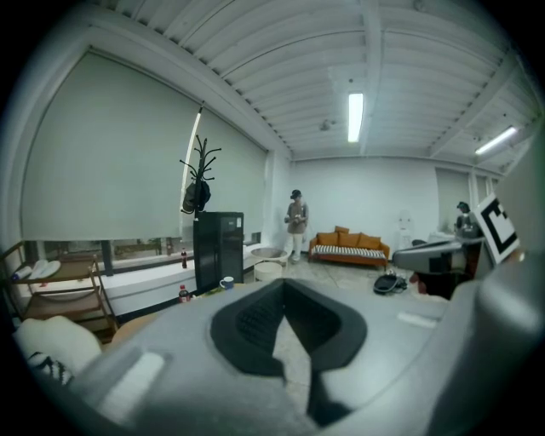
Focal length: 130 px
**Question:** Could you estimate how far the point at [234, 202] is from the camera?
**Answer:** It's 1.95 meters away.

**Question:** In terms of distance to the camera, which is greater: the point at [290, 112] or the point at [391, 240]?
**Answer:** I'd go with the point at [391, 240].

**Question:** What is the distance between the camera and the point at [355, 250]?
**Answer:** Its depth is about 2.33 meters.

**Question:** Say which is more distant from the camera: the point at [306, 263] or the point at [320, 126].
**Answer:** Looks like the point at [306, 263].

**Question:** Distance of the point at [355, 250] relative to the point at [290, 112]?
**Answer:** About 2.85 meters.

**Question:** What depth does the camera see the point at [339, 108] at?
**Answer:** Estimated at 1.56 meters.

